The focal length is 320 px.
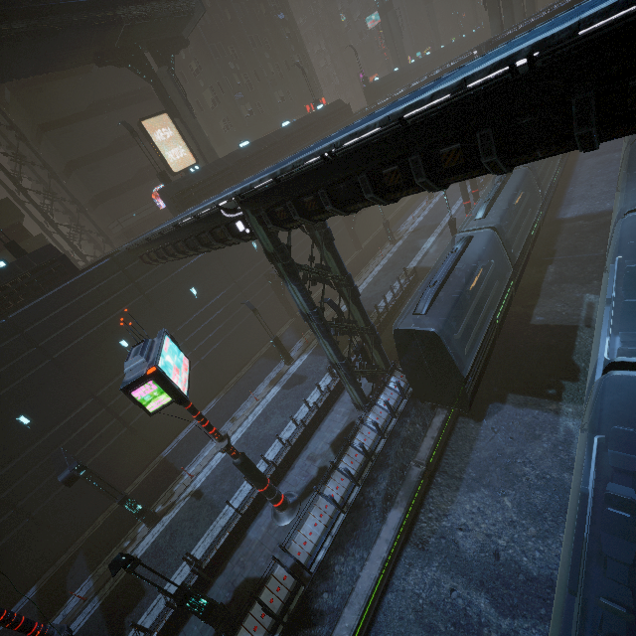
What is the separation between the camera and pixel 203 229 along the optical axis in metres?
13.6

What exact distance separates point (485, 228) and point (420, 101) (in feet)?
45.4

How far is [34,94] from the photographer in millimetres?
24625

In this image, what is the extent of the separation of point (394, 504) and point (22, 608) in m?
20.0

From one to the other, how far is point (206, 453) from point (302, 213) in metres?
16.6

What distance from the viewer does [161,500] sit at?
59.3ft

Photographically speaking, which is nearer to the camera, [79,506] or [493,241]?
[493,241]

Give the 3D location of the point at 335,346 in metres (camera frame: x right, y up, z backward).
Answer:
(0.78, -1.27, -14.21)

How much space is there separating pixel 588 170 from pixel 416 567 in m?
35.4

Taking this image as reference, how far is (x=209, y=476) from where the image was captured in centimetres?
1789

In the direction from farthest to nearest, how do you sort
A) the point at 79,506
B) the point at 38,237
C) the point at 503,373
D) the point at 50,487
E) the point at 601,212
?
the point at 38,237, the point at 601,212, the point at 79,506, the point at 50,487, the point at 503,373

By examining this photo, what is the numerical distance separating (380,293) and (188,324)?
1481cm

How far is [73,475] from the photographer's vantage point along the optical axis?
50.3ft

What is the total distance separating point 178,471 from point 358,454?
12.0 metres

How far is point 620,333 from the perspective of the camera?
9.67 metres

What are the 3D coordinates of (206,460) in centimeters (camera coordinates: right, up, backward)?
(-669, -853, -1903)

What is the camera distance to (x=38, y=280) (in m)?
17.4

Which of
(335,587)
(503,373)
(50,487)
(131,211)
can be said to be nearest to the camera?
(335,587)

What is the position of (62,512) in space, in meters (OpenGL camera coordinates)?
(-14.58, -11.07, -18.12)

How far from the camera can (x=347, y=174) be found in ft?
27.4

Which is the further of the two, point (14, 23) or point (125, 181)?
point (125, 181)

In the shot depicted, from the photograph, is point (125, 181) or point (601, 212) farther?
point (125, 181)

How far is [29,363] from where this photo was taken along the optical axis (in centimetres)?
1684
